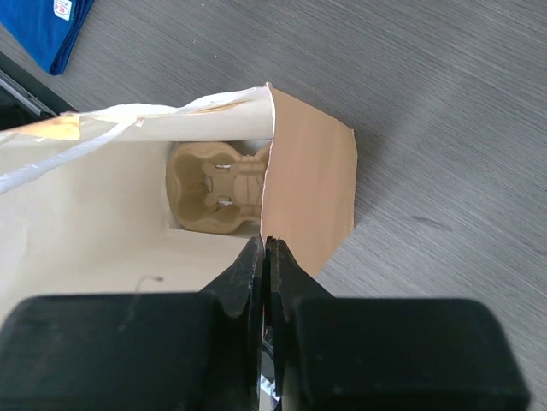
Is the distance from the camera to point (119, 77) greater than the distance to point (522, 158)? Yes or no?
yes
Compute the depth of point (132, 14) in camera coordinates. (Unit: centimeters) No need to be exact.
43 centimetres
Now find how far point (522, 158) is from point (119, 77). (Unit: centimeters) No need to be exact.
49 centimetres
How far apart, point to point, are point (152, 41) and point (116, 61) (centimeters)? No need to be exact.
7 centimetres
